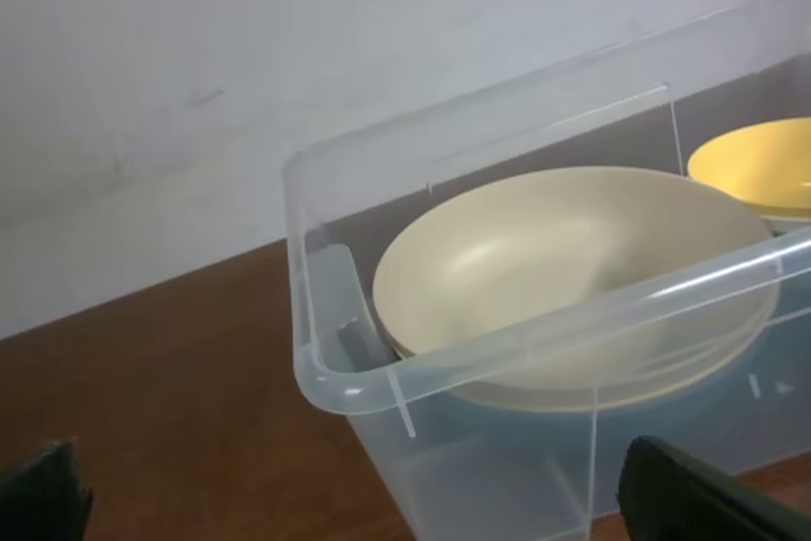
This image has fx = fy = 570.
| finger-to-cream bowl located at (564, 278) gap | 11.8 in |
| required lateral move for the yellow bowl located at (756, 162) | right |
| tool tip to the yellow bowl located at (756, 162) along axis | 11.5 in |
| the container located at (323, 373) left/right of gripper | left |
| end effector to the container located at (323, 373) axial | 3.1 in |
